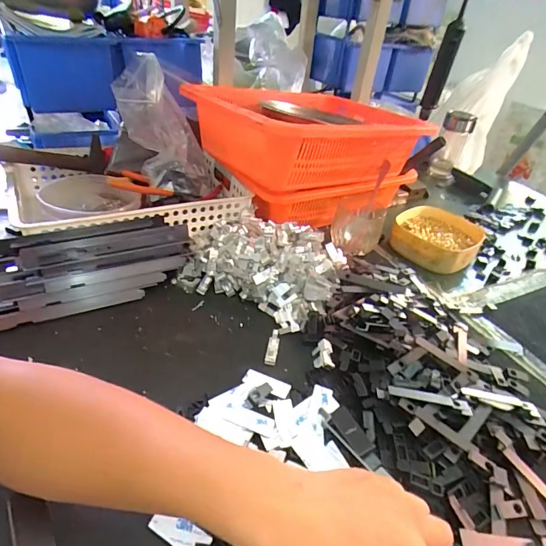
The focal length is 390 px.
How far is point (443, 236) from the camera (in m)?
0.701
